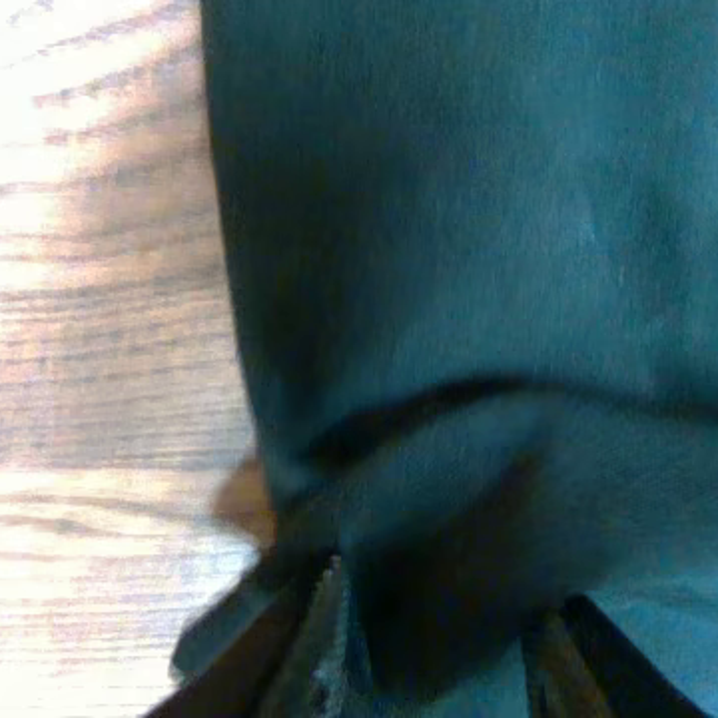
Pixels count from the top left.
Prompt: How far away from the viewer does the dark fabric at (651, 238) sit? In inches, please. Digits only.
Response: 4.9

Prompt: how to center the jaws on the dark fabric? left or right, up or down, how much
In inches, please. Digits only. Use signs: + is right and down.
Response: [1.6, -1.5]

